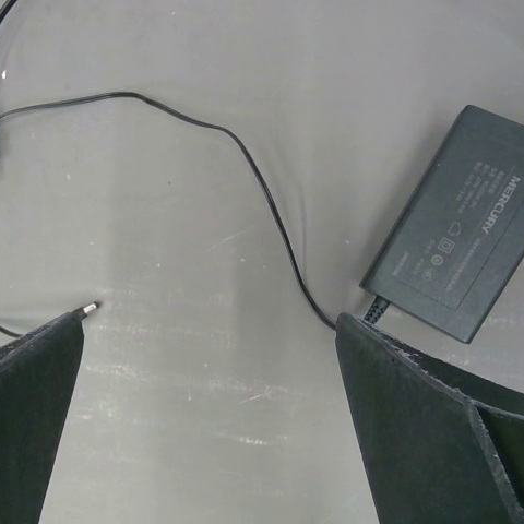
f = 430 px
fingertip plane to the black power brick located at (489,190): 7.7 centimeters
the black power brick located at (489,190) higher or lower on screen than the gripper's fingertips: higher
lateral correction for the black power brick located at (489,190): right
